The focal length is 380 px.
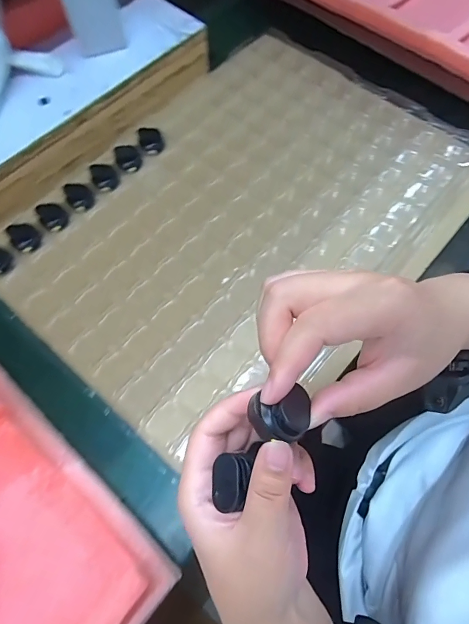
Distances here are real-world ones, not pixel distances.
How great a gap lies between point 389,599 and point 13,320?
1.421ft

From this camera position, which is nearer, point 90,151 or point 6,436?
point 6,436

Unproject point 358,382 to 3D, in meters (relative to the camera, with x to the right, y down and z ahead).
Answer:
(0.063, 0.036, 0.187)

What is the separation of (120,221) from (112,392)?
192 millimetres

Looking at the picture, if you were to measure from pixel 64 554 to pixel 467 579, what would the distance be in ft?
0.88

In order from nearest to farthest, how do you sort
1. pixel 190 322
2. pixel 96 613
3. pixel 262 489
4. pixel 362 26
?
pixel 262 489 < pixel 96 613 < pixel 190 322 < pixel 362 26

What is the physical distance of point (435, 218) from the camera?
0.42m

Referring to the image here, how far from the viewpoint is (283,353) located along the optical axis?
0.18 m

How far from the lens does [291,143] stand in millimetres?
473

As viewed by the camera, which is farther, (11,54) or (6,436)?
(11,54)

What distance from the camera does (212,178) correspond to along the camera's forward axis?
0.46 metres

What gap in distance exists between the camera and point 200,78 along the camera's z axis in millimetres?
524

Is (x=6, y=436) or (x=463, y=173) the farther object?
(x=463, y=173)

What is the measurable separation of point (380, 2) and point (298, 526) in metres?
0.63

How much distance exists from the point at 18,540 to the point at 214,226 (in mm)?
336

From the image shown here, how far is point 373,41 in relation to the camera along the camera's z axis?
52.0 cm

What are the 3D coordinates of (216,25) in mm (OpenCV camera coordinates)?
(-30, -488, 680)

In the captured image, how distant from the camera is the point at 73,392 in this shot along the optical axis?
36.1 centimetres

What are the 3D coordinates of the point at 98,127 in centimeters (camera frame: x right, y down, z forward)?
(-15.7, -21.3, 46.3)

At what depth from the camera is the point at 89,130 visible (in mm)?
456

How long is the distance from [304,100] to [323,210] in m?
0.17

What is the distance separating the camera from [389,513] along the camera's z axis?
1.118ft

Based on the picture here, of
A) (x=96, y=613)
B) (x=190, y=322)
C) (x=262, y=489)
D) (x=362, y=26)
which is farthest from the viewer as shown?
(x=362, y=26)
